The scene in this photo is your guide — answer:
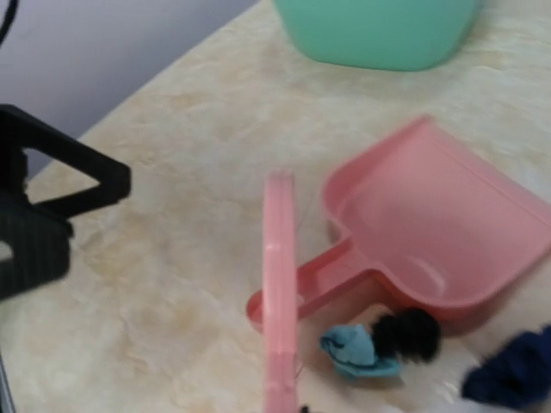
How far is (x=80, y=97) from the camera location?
0.55 meters

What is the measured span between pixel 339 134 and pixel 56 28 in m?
0.37

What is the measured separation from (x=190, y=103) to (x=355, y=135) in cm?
20.3

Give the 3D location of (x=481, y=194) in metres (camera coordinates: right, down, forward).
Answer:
(0.147, -0.009, 0.289)

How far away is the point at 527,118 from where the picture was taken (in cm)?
31.1

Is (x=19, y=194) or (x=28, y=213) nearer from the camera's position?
(x=28, y=213)

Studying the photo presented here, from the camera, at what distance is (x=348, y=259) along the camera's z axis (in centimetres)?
29.2

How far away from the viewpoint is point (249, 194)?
364 millimetres

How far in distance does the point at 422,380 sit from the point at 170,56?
0.53 meters

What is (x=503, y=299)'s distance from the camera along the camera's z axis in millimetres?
242

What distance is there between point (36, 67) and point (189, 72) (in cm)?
19.3

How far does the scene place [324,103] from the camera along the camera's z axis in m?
0.40

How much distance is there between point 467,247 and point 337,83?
0.21m

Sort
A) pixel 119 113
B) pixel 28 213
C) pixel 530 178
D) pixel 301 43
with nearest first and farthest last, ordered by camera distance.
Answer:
pixel 28 213 < pixel 530 178 < pixel 301 43 < pixel 119 113

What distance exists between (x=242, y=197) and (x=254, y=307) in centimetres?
10.4

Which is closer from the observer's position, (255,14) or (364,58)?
(364,58)

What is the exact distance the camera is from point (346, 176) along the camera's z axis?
1.077 feet

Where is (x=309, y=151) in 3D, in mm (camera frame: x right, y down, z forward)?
(32, -47, 369)

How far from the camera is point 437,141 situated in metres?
0.33

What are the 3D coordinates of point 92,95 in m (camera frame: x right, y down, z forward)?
(-0.240, -0.149, 0.557)

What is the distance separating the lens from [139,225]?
388 millimetres

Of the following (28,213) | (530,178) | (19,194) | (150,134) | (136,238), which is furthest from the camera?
(150,134)

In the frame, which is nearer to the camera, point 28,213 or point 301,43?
point 28,213
